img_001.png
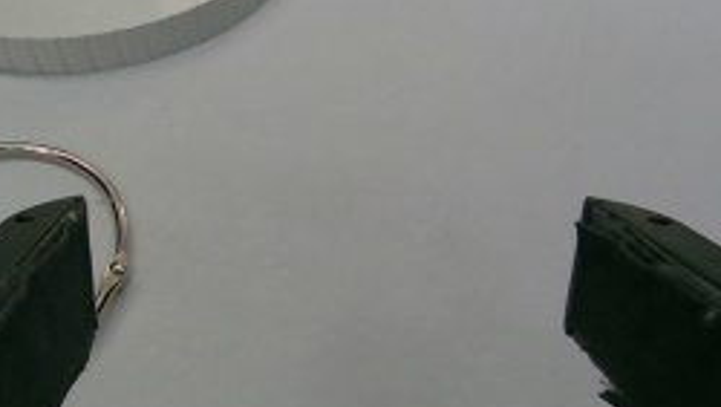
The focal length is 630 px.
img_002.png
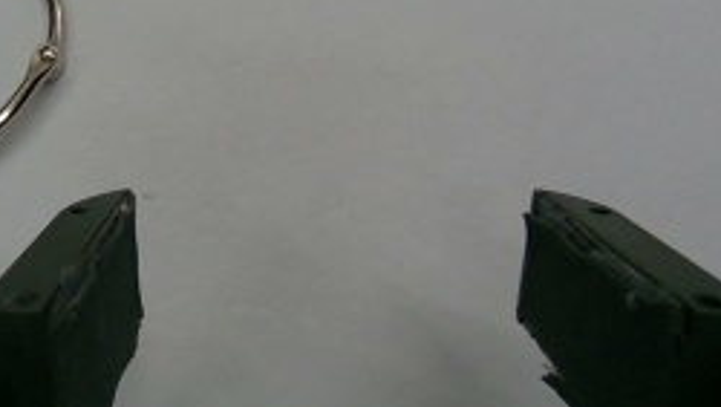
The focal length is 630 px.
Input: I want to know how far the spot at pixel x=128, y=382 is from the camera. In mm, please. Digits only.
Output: 113
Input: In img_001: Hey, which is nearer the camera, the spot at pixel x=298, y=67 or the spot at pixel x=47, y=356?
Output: spot at pixel x=47, y=356
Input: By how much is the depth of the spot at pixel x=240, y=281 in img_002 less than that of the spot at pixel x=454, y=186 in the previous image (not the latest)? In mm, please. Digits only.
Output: 69
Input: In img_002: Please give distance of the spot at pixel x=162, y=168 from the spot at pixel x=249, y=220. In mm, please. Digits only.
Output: 23
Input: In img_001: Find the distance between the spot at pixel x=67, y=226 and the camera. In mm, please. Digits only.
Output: 82
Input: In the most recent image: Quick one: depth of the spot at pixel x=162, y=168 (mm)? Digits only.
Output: 136
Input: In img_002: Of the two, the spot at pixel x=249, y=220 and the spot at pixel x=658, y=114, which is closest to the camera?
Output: spot at pixel x=249, y=220
